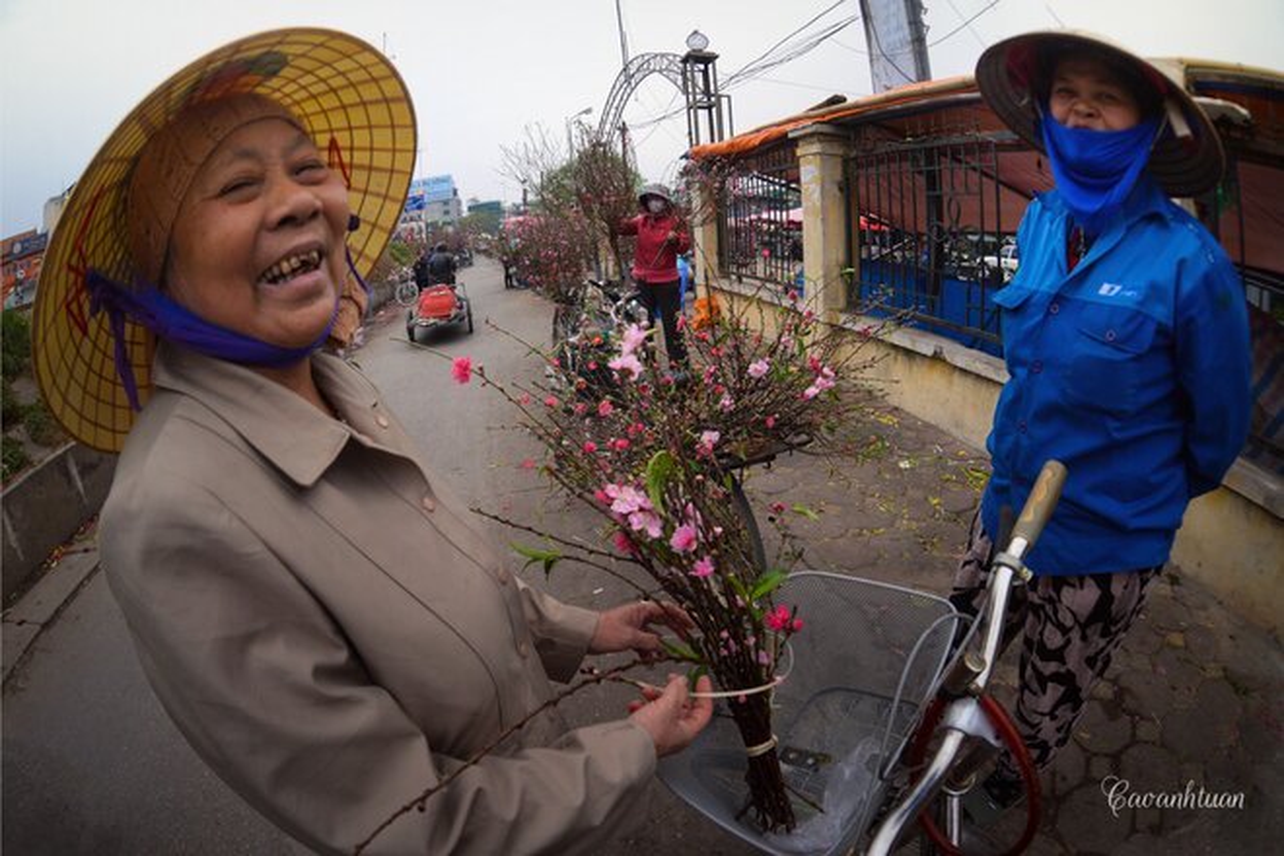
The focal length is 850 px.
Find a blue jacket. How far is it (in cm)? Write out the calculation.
Position in the image: (1117, 382)
Endpoints: (1094, 572), (1144, 176)
Apparent span = √((1144 - 1094)² + (572 - 176)²) = 399 px
True span ≈ 58.2 cm
Distance = focal length · true span / apparent span = 850 · 58.2 / 399 = 124.0 cm
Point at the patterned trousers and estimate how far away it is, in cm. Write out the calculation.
Position in the image: (1055, 639)
Endpoints: (979, 516), (1069, 740)
Apparent span = √((1069 - 979)² + (740 - 516)²) = 241 px
True span ≈ 38.2 cm
Distance = focal length · true span / apparent span = 850 · 38.2 / 241 = 134.7 cm
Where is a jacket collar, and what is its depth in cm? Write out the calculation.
Position in the image: (275, 407)
Endpoints: (154, 370), (376, 434)
Apparent span = √((376 - 154)² + (434 - 370)²) = 231 px
True span ≈ 21.7 cm
Distance = focal length · true span / apparent span = 850 · 21.7 / 231 = 79.8 cm
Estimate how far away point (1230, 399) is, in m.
1.191
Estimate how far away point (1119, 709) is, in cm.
180.0
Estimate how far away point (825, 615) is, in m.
1.144
